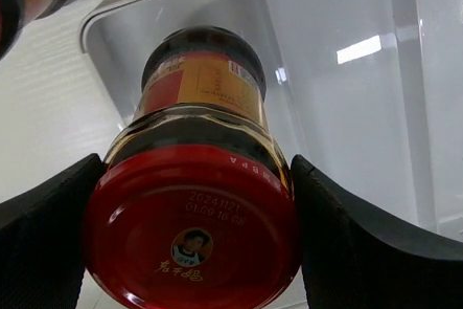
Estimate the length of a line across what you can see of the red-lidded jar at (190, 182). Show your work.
Actual span: about 6.3 cm
Edge pixels: (87, 209), (284, 159)
Span in the image = sqrt((284 - 87)^2 + (209 - 159)^2) = 203 px
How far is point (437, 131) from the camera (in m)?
0.30
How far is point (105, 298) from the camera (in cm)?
37.2
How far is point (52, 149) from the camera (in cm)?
29.7
